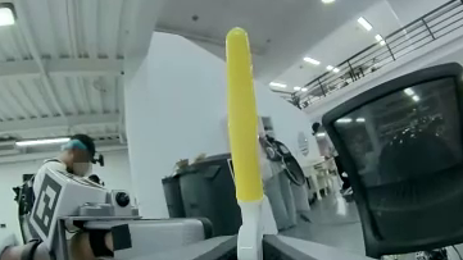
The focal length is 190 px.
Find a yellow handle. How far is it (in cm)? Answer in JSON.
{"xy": [239, 55], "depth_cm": 9.5}
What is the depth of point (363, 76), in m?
4.968
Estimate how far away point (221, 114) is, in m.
3.067
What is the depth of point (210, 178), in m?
1.455
